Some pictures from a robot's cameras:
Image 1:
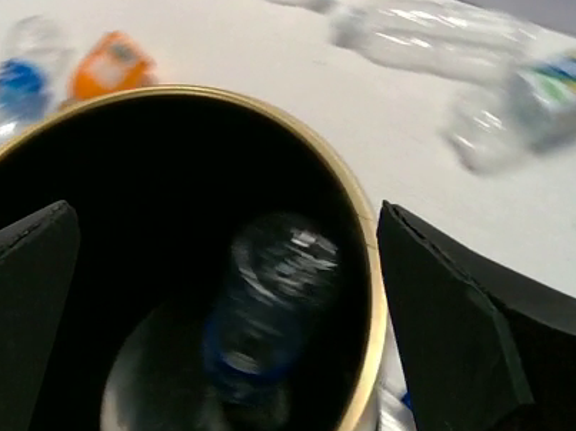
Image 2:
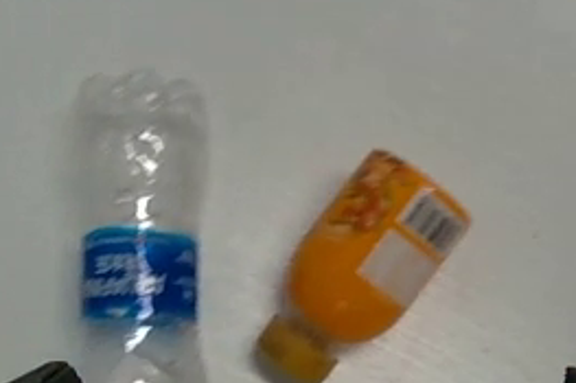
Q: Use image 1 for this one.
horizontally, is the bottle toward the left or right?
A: Right.
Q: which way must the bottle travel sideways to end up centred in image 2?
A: Right.
